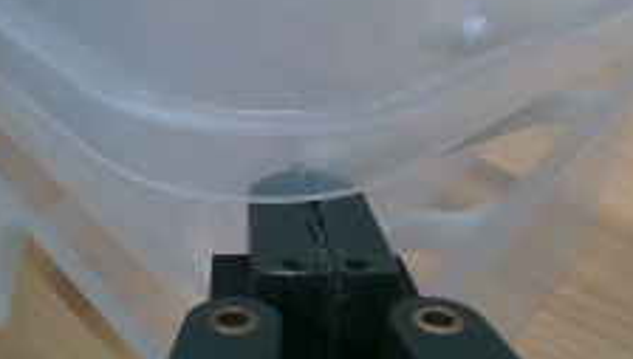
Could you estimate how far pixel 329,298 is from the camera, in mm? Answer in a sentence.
Pixel 329,298 is at a depth of 83 millimeters.
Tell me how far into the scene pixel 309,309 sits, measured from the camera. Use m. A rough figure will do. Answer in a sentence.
Pixel 309,309 is at a depth of 0.08 meters.
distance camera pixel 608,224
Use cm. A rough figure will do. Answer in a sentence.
From the lens, pixel 608,224 is about 27 centimeters away.
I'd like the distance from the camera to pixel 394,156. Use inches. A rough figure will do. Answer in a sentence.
In this image, the depth of pixel 394,156 is roughly 4 inches.
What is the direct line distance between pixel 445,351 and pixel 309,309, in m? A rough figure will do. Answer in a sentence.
Pixel 445,351 and pixel 309,309 sit about 0.02 meters from each other.
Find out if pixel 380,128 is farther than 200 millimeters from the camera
no
